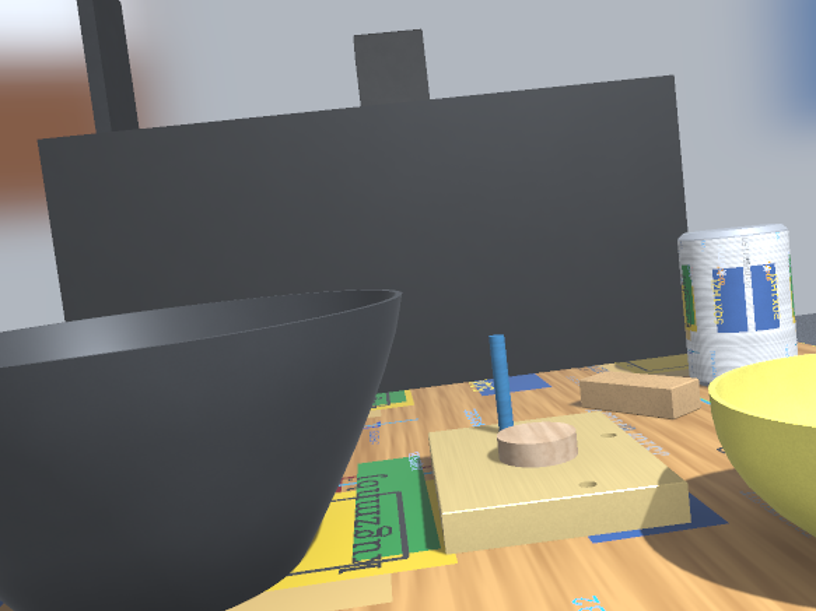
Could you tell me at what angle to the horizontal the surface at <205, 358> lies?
74 degrees.
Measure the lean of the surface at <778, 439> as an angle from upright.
2 degrees.
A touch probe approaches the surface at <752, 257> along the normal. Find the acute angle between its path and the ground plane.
0 degrees.
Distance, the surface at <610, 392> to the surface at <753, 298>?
0.12 meters.
